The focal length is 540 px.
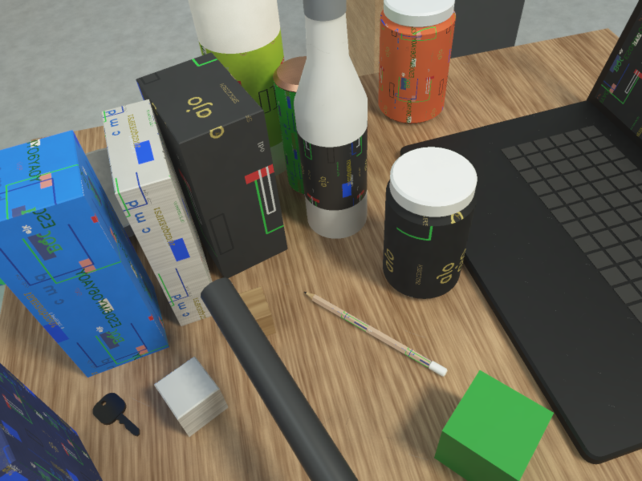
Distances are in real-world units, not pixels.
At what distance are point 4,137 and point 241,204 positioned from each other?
83.52 inches

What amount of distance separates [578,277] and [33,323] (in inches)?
18.90

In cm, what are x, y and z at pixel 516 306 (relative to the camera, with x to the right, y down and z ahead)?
(16.2, 5.5, 44.9)

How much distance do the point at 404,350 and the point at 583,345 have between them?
139 mm

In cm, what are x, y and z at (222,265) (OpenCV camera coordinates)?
(-8.8, 2.3, 48.5)

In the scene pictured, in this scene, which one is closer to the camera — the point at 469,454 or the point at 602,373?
the point at 469,454

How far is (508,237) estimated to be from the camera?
19.57 inches

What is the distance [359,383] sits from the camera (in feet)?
1.401

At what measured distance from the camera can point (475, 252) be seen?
48.8cm

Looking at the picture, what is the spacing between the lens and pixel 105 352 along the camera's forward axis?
43.0cm

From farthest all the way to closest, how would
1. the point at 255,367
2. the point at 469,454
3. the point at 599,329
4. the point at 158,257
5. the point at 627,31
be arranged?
the point at 627,31
the point at 599,329
the point at 158,257
the point at 469,454
the point at 255,367

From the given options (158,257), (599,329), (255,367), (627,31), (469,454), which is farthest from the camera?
(627,31)

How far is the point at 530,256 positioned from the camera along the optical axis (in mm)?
482

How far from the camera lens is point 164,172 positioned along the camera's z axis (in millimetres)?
355

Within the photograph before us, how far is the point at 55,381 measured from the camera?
44.5 cm

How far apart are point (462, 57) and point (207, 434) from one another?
563mm

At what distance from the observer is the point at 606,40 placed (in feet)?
2.351

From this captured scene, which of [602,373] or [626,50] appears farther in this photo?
[626,50]

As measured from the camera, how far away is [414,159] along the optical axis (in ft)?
1.352

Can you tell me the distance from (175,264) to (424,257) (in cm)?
19.3

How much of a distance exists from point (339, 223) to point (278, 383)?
8.80 inches

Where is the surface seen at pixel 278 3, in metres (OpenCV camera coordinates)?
(-0.213, -1.198, 2.731)
